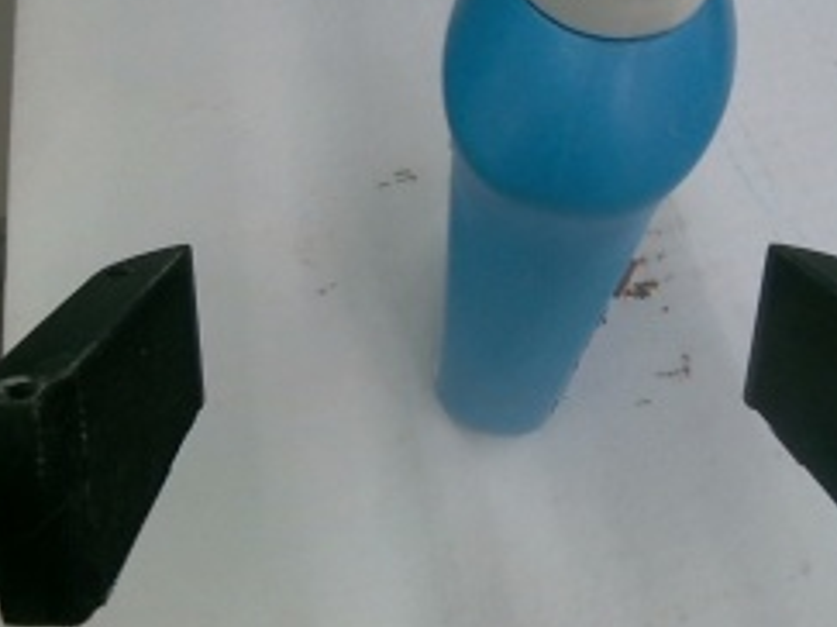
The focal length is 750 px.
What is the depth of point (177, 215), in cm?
29.9
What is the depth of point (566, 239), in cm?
14.8
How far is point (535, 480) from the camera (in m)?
0.251
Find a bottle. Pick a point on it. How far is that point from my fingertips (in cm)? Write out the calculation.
Where the fingertips would meet: pixel (464, 291), depth ≈ 11.2 cm
Bottle: pixel (590, 32), depth ≈ 12.0 cm
Ahead = object depth - fingertip depth = 12.0 - 11.2 = 0.8 cm
Right of the fingertips ≈ 2.1 cm
Down from the fingertips ≈ -4.1 cm
Distance = √(ahead² + right² + down²) = √(0.8² + 2.1² + (-4.1)²) = 4.7 cm
